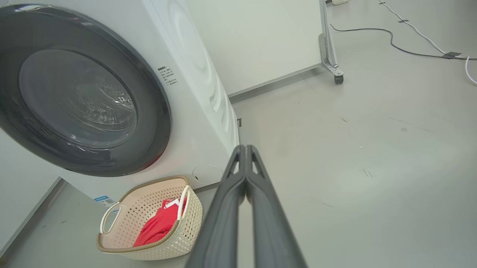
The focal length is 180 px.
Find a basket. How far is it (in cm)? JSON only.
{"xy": [139, 204], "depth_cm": 67.5}
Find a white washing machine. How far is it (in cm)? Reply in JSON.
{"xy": [116, 109], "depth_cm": 51.7}
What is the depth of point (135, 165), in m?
0.57
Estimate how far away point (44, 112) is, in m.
0.48
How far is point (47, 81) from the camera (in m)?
0.45
